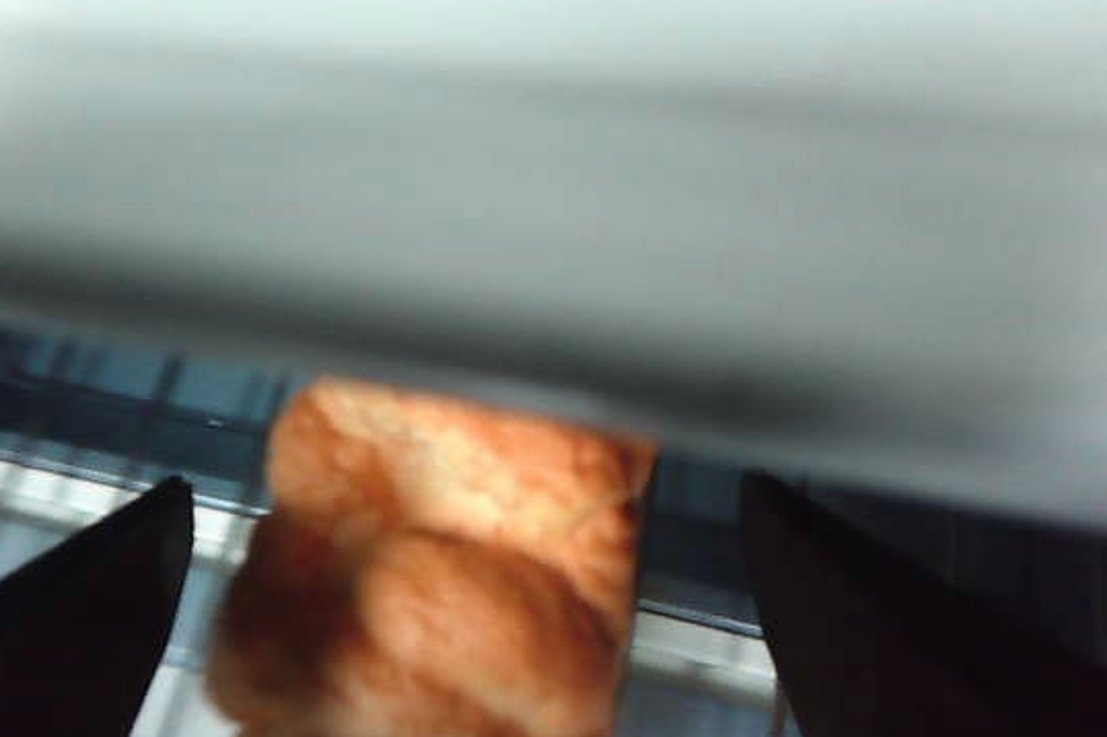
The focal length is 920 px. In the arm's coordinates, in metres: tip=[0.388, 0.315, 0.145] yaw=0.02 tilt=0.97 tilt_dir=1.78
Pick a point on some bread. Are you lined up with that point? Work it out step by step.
Bread: at (422, 622)
Spot straight below the gripper: (472, 504)
Offset right in the picture: about -0.003 m
Offset up in the picture: about -0.017 m
Picture right, in the arm's axes = (cos(yaw), sin(yaw)) = (cos(0.02), sin(0.02)) = (1.000, 0.020)
Picture up, in the arm's axes = (-sin(yaw), cos(yaw)) = (-0.020, 1.000)
Move = offset right * picture right + offset up * picture up = -0.003 * (1.000, 0.020) + (-0.017) * (-0.020, 1.000) = (-0.003, -0.017) m
Target = tip + move = (0.388, 0.315) + (-0.003, -0.017) = (0.385, 0.298) m
Length of the move = sqrt((-0.003)^2 + (-0.017)^2) = 0.017 m
Lined up (within 0.02 m)? 0.017 < 0.02, so yes
